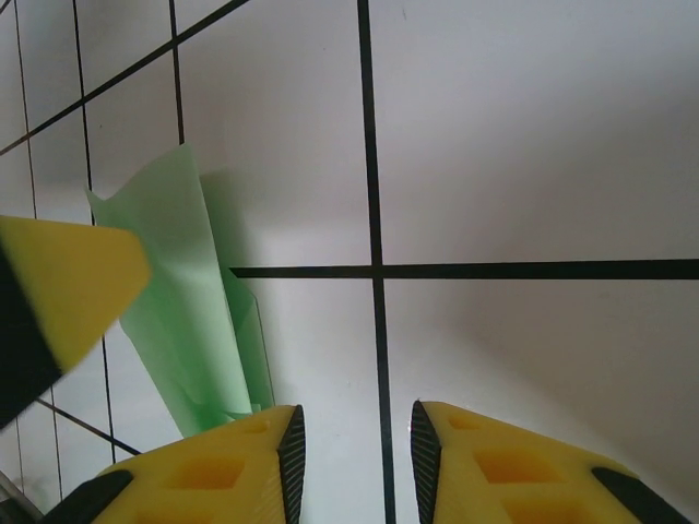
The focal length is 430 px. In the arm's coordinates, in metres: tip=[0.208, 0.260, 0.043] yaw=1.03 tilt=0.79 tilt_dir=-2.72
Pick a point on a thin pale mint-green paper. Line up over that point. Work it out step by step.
Thin pale mint-green paper: at (186, 330)
Spot straight below the gripper: (435, 385)
Gap right in the image ~ -0.102 m
Gap up in the image ~ 0.006 m
Image right, in the arm's axes = (cos(yaw), sin(yaw)) = (cos(1.03), sin(1.03)) = (0.515, 0.857)
Image up, in the arm's axes = (-sin(yaw), cos(yaw)) = (-0.857, 0.515)
Move = gap right * image right + gap up * image up = -0.102 * (0.515, 0.857) + 0.006 * (-0.857, 0.515) = (-0.058, -0.084) m
New position = tip + move = (0.208, 0.260) + (-0.058, -0.084) = (0.150, 0.176) m
Length of the move = sqrt((-0.058)**2 + (-0.084)**2) = 0.102 m
Lined up before moving (within 0.02 m)? 0.102 >= 0.02, so no
